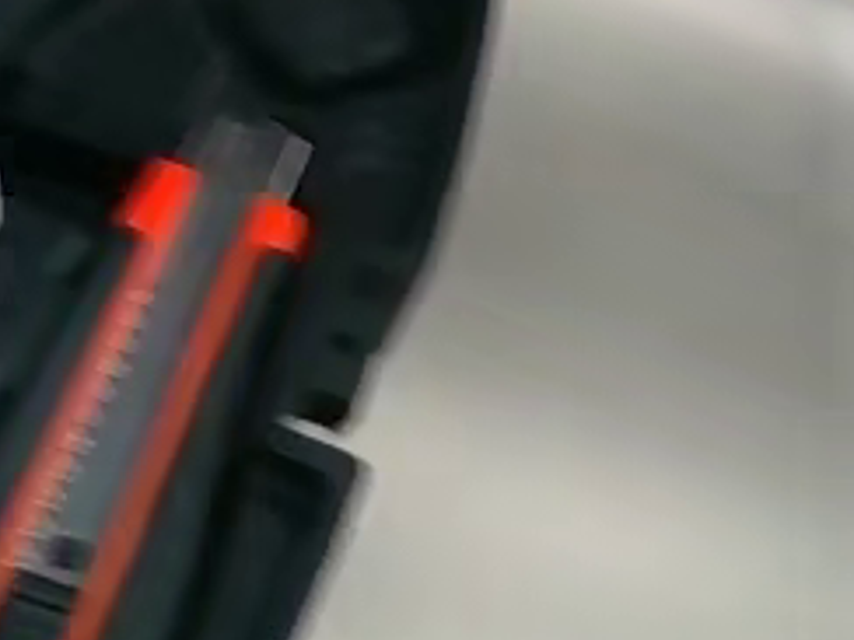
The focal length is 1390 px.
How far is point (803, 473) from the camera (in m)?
0.233
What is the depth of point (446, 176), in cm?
24.3
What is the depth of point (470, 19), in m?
0.276
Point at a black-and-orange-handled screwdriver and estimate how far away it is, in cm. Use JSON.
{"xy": [64, 627], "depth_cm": 17.7}
